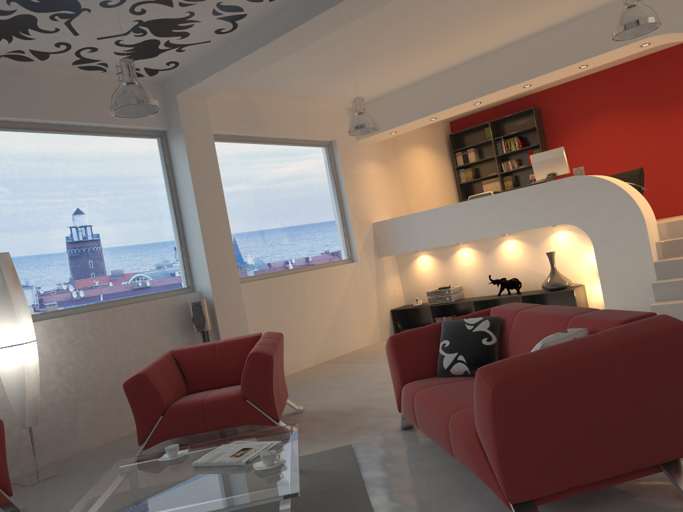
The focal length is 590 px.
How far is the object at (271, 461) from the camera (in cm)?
290.7
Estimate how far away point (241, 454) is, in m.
3.156
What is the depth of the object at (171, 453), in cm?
337.7
